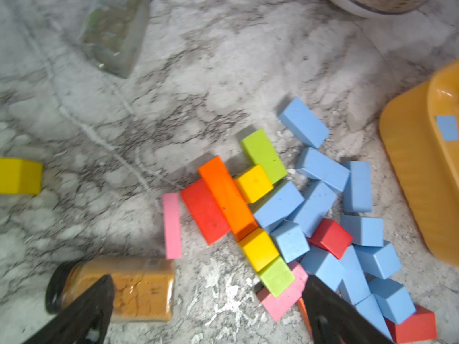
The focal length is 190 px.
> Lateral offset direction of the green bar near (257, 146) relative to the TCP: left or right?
Right for the green bar near (257, 146).
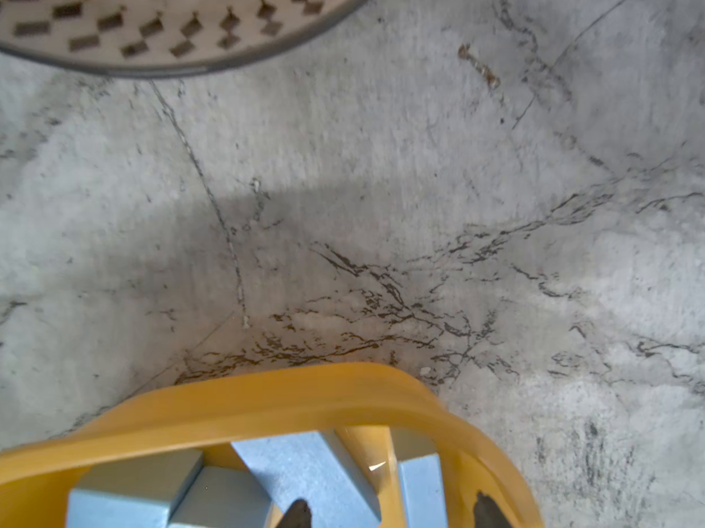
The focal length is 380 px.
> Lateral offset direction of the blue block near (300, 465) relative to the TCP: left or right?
Left for the blue block near (300, 465).
